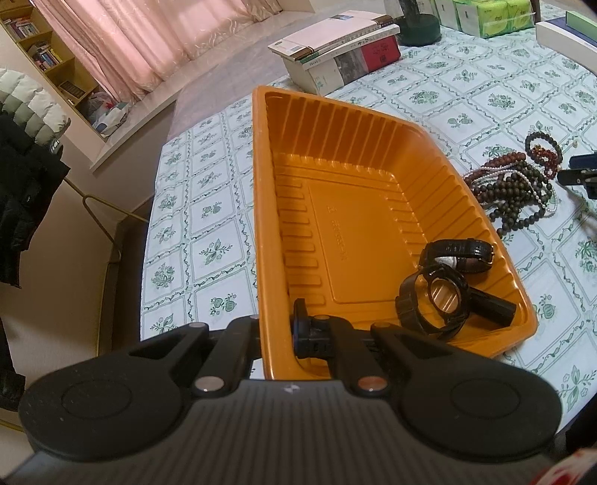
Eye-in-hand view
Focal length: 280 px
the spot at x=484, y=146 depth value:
11.0 inches.
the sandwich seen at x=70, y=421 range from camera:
Not in frame.
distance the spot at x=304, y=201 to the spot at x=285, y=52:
15.2 inches.
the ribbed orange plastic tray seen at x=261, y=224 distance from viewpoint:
5.5 inches.
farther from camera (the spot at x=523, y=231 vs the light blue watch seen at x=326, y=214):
No light blue watch in this image.
